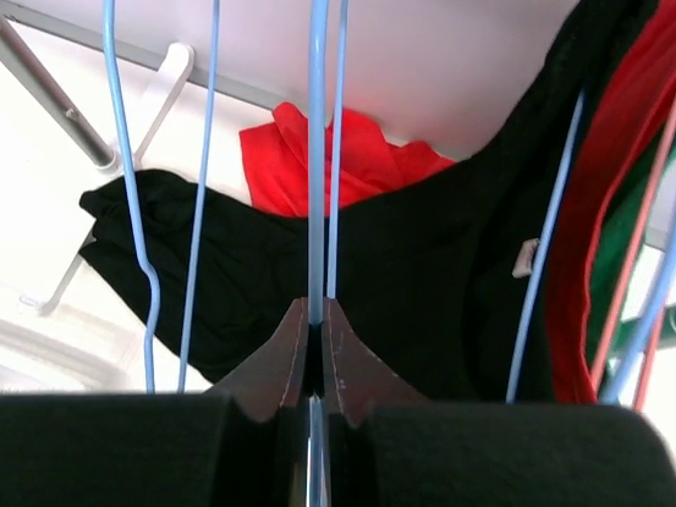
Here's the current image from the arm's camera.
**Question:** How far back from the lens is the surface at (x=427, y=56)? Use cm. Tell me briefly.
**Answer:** Looks like 47.3 centimeters.

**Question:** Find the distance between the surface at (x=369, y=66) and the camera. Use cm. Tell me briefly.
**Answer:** That's 51.5 centimeters.

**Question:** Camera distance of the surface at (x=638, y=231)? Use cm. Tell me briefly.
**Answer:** It's 27.2 centimeters away.

